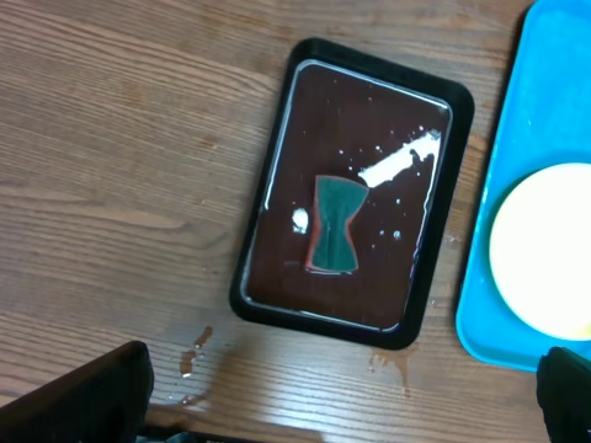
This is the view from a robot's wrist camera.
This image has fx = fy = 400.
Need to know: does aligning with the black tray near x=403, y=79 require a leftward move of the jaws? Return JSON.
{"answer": false}
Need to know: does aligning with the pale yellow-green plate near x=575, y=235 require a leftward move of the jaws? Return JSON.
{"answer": false}
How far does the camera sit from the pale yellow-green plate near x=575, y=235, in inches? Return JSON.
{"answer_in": 17.8}
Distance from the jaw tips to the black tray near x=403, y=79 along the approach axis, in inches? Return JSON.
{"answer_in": 14.2}
